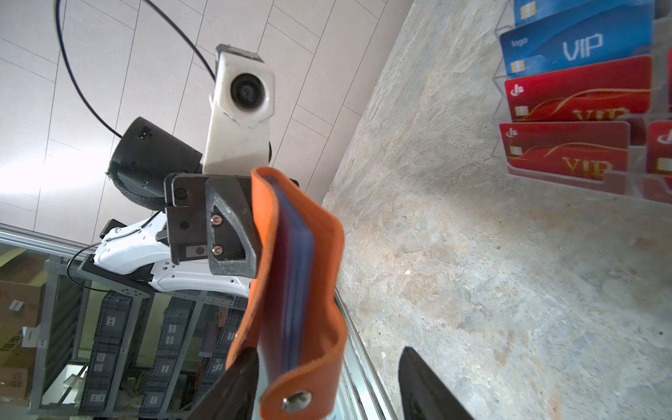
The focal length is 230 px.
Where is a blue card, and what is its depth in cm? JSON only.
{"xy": [600, 31], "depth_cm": 14.8}
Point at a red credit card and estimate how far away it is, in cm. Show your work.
Pixel: (596, 92)
Edge pixels: (577, 67), (587, 120)
Size in the image = √((587 - 577)² + (120 - 67)²) = 54 px
True size ≈ 3.6 cm
Depth = focal length · true size / size in the image = 230 · 3.6 / 54 = 15.3 cm
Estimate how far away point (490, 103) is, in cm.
29.4
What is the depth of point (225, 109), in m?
0.155
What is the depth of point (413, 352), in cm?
8.7
